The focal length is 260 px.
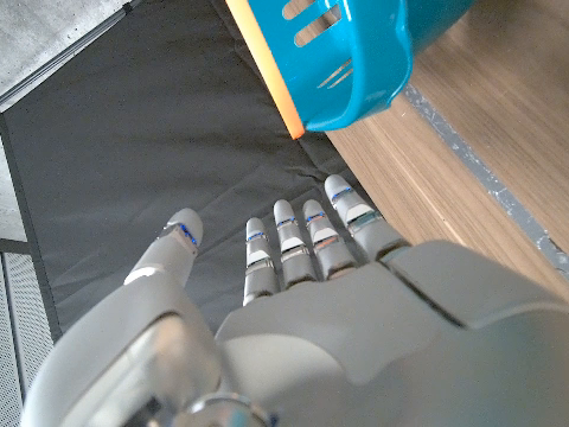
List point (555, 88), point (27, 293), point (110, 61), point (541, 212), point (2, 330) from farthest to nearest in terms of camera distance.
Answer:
point (27, 293) > point (2, 330) > point (110, 61) > point (541, 212) > point (555, 88)

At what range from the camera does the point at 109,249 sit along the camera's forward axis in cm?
60.9

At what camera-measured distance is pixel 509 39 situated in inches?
6.16

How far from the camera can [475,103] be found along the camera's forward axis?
19.6 centimetres

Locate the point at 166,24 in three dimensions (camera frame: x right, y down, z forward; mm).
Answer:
(-328, -477, 704)

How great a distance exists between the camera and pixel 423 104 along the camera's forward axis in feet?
0.797

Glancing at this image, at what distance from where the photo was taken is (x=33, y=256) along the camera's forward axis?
25.56 inches

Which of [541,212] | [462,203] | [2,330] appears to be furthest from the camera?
[2,330]

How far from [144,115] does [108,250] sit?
0.330m

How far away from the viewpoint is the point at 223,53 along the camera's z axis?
0.645 m

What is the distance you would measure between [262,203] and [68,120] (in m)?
0.639

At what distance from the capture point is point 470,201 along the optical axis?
254mm

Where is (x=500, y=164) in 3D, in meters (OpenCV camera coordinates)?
(0.148, -0.031, 0.204)

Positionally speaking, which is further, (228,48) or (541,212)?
(228,48)

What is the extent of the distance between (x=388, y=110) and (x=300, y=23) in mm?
124

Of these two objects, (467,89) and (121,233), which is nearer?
(467,89)

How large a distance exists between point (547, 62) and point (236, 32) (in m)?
0.659

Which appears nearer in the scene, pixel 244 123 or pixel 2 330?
pixel 244 123

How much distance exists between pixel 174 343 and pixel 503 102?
21.7 centimetres

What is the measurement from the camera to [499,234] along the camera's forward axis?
0.797ft

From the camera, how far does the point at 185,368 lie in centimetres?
4.8

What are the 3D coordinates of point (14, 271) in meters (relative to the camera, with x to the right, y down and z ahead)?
(-1.375, 0.269, 1.186)

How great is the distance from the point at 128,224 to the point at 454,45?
0.662 meters
